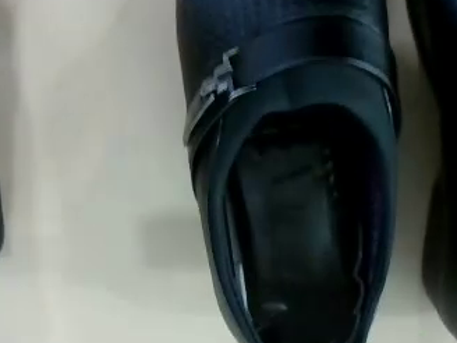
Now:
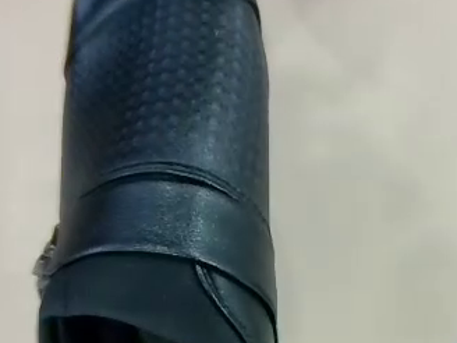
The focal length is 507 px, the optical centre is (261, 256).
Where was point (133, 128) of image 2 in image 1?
moved
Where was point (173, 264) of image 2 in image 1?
moved
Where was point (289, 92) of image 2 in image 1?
out of view
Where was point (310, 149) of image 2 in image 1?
out of view
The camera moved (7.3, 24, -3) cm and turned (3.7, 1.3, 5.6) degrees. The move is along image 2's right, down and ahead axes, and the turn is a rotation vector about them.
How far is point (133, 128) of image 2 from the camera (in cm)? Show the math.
Same point in image 1: it moved, so can't triangulate
Estimated depth: about 13.4 cm
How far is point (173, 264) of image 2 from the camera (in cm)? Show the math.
Same point in image 1: it moved, so can't triangulate
Estimated depth: about 11.8 cm
